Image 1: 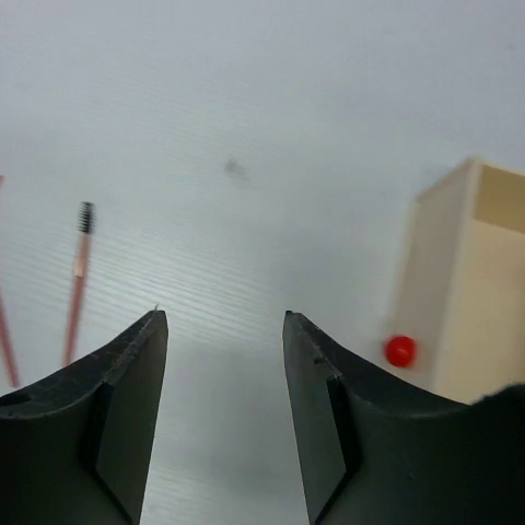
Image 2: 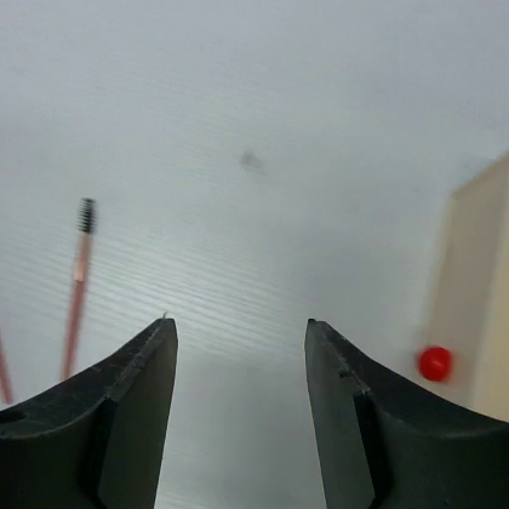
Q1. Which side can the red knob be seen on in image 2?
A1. Right.

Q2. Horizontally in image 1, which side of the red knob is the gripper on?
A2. Left.

